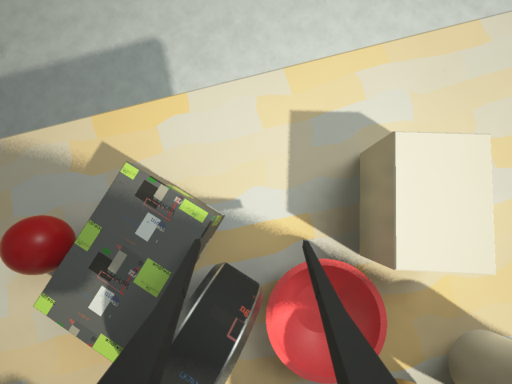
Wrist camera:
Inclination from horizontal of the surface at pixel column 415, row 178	0°
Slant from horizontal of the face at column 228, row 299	53°
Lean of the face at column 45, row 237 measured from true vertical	39°
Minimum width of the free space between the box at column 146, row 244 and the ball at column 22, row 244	10 mm
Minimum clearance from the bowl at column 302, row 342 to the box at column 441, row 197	10 mm
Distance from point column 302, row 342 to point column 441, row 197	134 mm
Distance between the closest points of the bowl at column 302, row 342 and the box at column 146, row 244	58 mm
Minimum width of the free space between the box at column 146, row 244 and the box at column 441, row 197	105 mm
